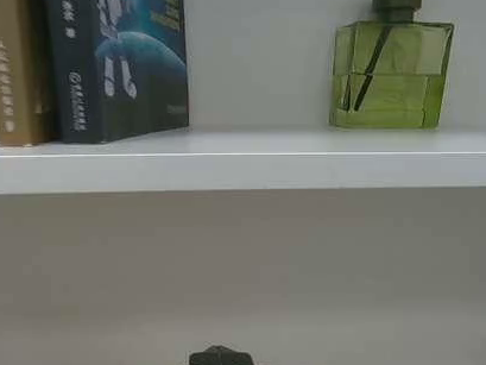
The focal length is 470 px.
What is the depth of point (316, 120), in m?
0.454
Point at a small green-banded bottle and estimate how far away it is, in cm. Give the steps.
Location: (390, 61)
Edges: (335, 54), (448, 61)
Size in the image = √((448 − 335)² + (61 − 54)²) = 113 px
Actual size ≈ 9.7 cm
Depth = focal length × actual size / size in the image = 470 × 9.7 / 113 = 40.3 cm
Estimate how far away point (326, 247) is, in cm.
50.1
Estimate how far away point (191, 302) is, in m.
0.505
